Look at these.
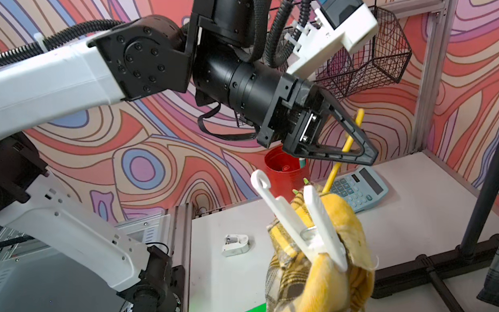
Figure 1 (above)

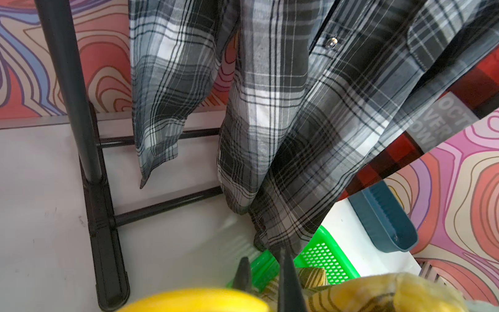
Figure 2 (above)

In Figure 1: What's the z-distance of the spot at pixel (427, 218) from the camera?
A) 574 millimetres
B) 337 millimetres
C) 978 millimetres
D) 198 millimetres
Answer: A)
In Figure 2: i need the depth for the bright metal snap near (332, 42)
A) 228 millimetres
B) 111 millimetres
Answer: A)
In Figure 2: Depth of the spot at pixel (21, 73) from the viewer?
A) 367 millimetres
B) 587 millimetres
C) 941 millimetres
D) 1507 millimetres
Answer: A)
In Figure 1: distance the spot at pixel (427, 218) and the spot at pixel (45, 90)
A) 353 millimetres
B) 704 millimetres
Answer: B)
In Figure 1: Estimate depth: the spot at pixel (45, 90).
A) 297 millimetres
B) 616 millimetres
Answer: A)
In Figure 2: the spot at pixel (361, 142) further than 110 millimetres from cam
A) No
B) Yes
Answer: B)
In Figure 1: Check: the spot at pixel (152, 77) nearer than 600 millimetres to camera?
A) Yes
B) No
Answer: A)
